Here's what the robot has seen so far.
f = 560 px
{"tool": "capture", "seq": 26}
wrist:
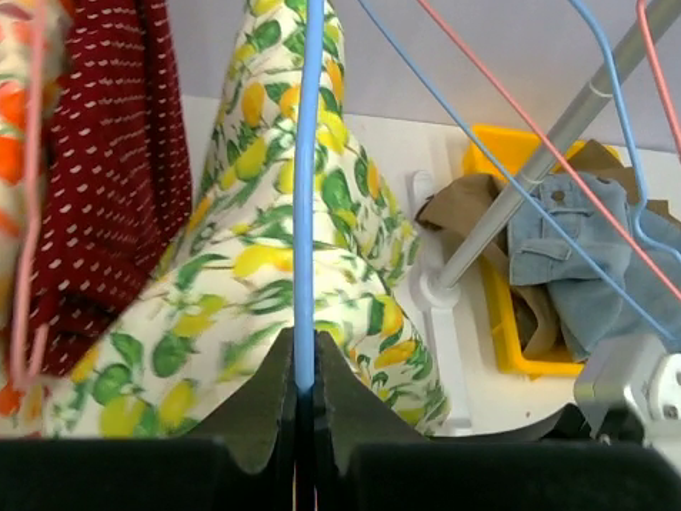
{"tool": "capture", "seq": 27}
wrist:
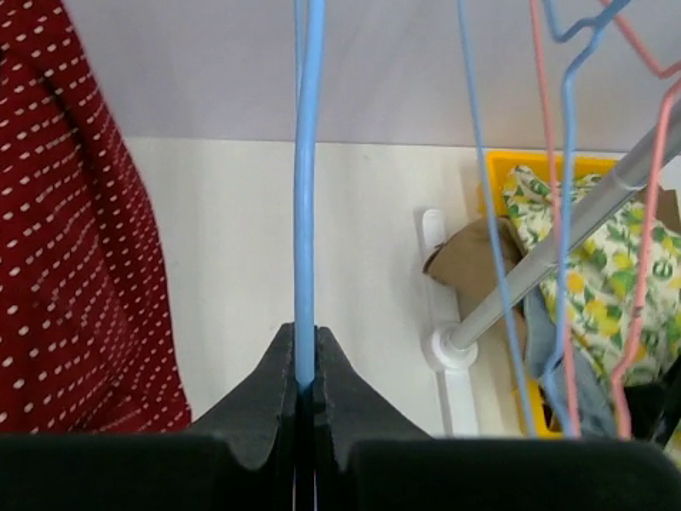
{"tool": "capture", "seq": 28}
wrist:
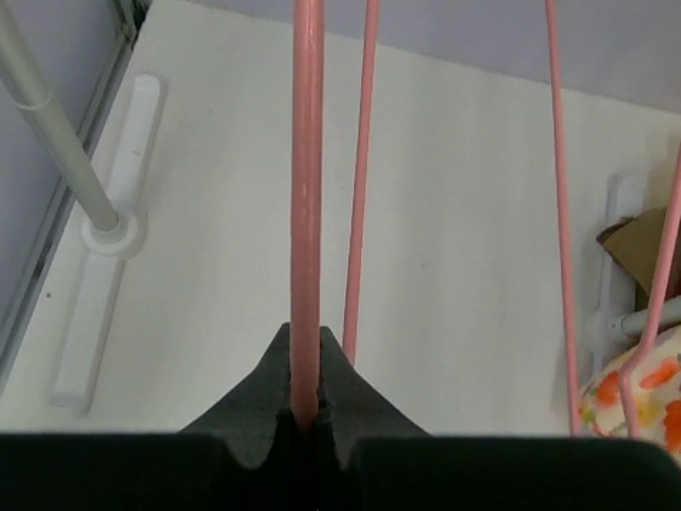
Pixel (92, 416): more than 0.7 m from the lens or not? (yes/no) No
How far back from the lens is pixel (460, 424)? 0.548 m
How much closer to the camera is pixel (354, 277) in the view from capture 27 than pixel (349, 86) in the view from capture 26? 0.121 m
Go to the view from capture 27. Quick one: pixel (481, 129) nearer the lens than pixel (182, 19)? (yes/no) No
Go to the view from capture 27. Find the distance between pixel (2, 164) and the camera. 0.298 m
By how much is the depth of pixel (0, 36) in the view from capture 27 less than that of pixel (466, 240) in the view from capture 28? 0.296 m
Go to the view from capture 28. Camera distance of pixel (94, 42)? 0.629 m
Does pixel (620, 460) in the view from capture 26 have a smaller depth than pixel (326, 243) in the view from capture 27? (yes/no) Yes
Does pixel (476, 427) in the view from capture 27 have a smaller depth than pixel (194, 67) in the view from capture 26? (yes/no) Yes
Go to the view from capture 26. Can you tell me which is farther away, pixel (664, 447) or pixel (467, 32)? Pixel (467, 32)
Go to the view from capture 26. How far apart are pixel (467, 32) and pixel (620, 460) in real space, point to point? 0.781 m
